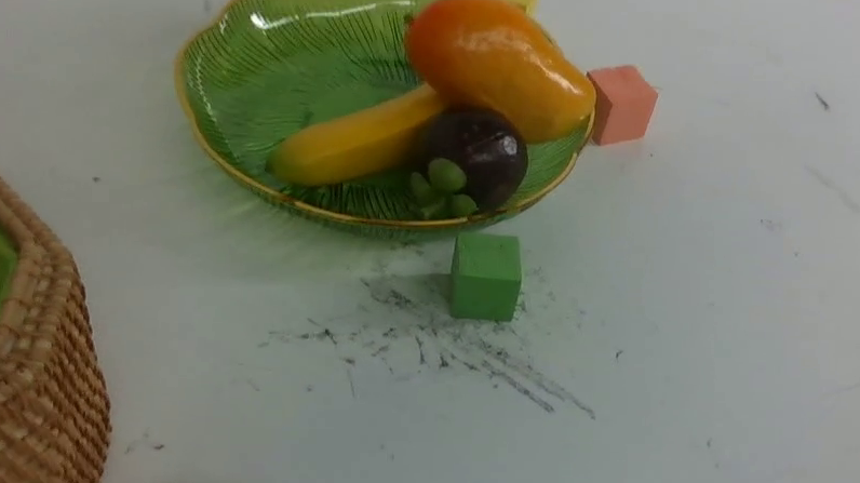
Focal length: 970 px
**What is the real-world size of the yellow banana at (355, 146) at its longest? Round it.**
4 inches

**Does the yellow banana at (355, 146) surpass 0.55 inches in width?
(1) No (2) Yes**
2

